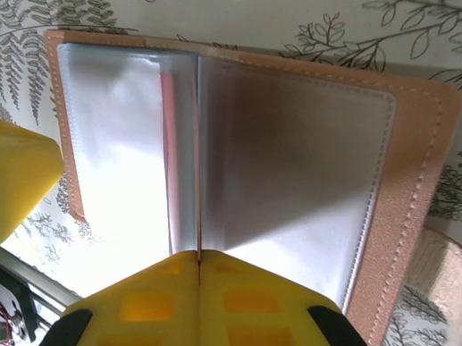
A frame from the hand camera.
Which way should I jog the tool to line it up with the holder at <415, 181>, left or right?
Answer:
right
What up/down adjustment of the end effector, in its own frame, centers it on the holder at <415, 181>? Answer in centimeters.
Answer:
up by 2.0
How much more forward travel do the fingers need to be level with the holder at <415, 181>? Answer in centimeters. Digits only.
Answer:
1.1
